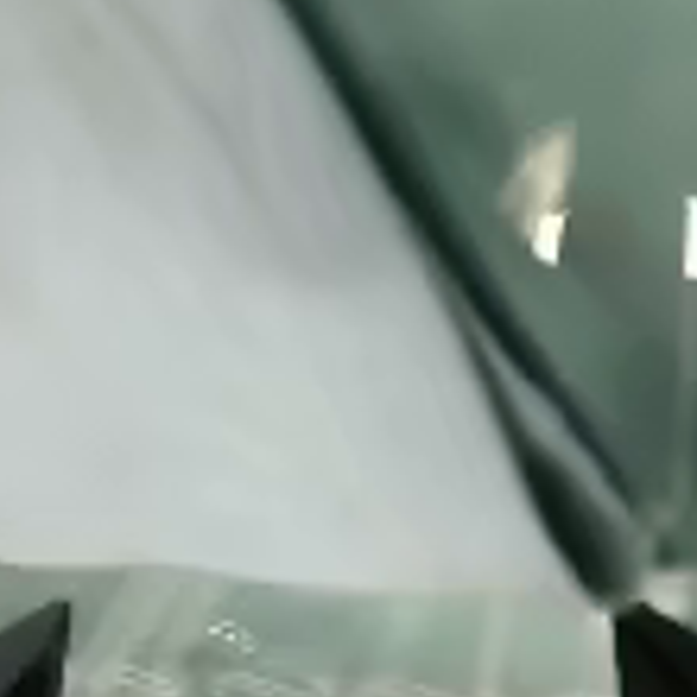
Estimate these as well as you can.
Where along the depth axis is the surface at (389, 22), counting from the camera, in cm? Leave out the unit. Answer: 14.6
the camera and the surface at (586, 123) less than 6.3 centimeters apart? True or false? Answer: false
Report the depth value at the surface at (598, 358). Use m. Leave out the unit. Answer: 0.170
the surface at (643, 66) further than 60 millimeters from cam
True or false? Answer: true
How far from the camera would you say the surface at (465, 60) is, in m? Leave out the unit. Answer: 0.145
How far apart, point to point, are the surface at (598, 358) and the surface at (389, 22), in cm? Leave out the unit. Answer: 4.9
